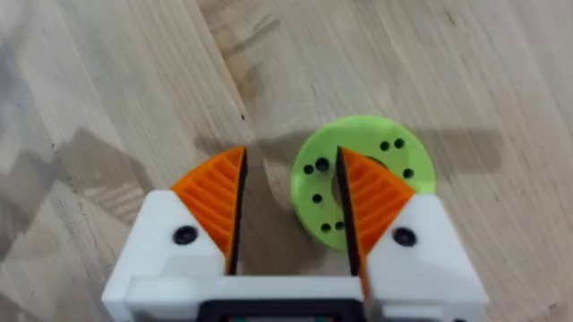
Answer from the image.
Prompt: distance camera the green disc at 393,156
[centimetres]
Response: 21.7 centimeters.

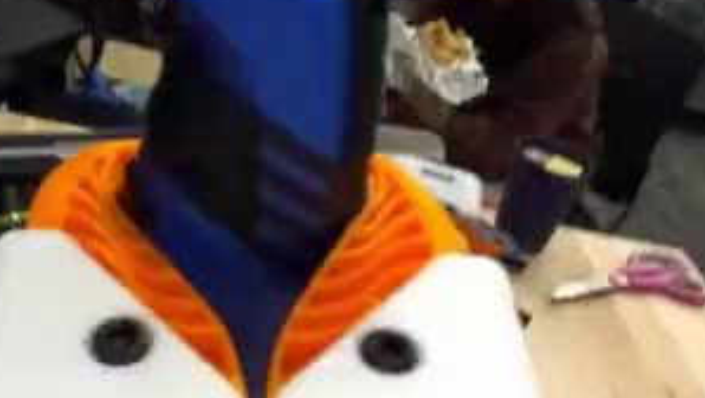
Prompt: distance camera the spot at pixel 647,112
[centimetres]
Response: 180.3 centimeters.

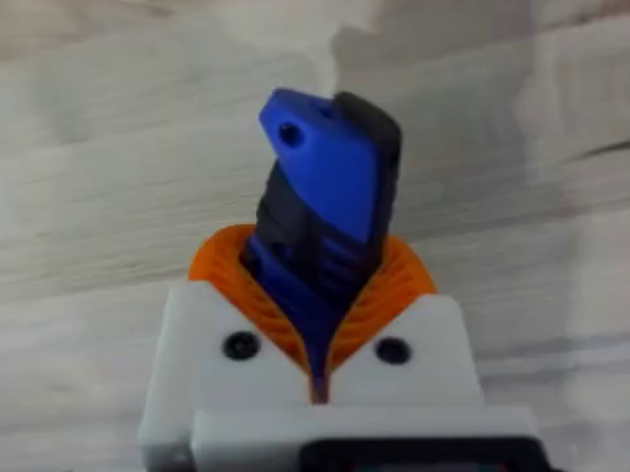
Prompt: distance camera the spot at pixel 87,146
[centimetres]
Response: 26.0 centimeters.

